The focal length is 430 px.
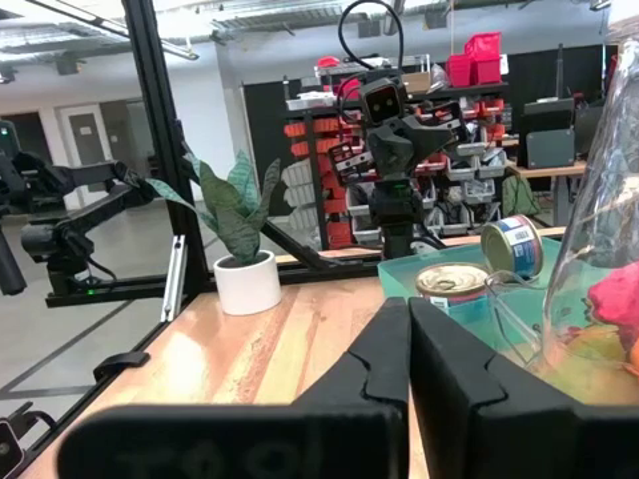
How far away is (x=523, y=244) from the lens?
477 millimetres

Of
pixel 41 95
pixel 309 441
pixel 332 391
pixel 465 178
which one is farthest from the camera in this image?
pixel 41 95

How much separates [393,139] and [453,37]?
13.782 ft

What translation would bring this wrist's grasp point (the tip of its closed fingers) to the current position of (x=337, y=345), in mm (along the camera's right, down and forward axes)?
(2, 110, 414)

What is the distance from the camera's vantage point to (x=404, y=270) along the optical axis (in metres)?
0.58

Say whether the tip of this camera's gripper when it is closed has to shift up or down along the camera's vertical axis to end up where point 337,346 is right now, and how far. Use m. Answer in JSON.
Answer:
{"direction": "down", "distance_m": 0.110}

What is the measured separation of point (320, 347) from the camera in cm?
52.5

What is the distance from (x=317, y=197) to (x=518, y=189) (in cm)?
123.0

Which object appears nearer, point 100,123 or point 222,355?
point 222,355

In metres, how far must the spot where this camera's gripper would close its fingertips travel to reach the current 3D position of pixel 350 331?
0.46

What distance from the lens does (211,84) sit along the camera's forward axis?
478.6 cm

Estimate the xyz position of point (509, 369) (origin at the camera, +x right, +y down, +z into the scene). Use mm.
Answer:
(30, 20, 64)

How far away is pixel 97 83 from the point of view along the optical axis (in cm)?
480.8

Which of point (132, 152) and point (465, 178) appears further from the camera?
point (132, 152)

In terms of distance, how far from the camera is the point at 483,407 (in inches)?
2.14

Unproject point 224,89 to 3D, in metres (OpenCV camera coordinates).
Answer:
(-1.018, -1.627, 4.788)

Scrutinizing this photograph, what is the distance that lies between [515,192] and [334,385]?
2.57m

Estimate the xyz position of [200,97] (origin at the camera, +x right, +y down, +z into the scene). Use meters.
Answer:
(-1.279, -1.541, 4.816)

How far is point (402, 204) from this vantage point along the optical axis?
0.68 meters

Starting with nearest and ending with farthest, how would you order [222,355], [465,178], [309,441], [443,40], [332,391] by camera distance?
[309,441] < [332,391] < [222,355] < [465,178] < [443,40]

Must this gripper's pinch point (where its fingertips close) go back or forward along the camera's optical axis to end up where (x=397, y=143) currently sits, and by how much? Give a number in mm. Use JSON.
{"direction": "forward", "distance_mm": 421}

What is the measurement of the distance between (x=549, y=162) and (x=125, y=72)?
4.42 metres

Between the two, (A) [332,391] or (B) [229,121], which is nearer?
(A) [332,391]

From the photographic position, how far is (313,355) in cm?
50.6

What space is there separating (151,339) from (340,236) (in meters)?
2.12

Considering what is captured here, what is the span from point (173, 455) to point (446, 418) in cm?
4.7

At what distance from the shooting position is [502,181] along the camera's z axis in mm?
2357
